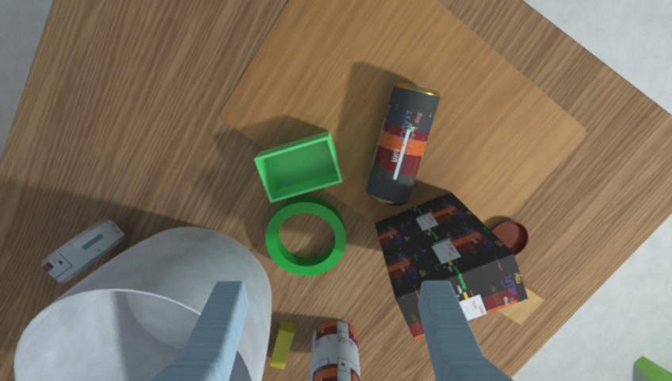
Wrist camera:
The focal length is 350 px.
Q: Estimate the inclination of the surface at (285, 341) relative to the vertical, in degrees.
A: 90
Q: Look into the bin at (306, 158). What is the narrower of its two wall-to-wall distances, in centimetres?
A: 5
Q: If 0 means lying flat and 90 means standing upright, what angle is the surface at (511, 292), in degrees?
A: 0
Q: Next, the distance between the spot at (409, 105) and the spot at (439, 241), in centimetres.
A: 15
